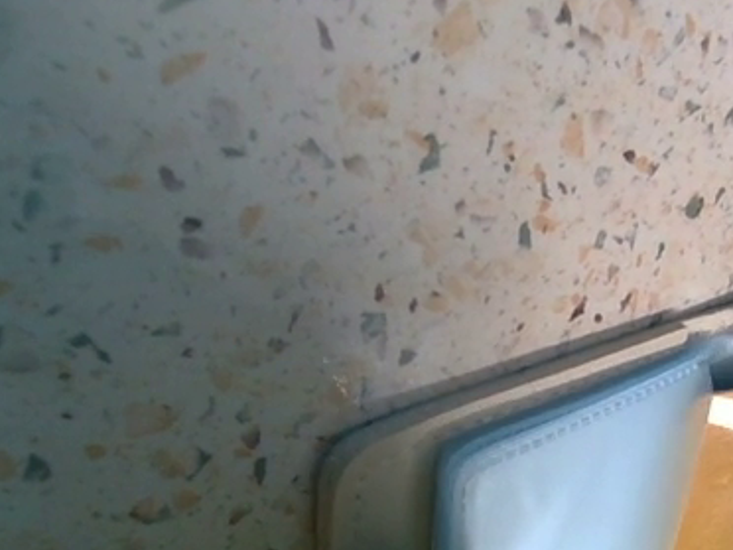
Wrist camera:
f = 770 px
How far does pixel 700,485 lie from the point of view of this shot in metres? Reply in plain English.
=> The camera is 0.11 metres from pixel 700,485.
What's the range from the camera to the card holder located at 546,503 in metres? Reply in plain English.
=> It's 0.10 metres away.
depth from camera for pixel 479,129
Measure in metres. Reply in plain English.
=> Roughly 0.08 metres from the viewpoint.
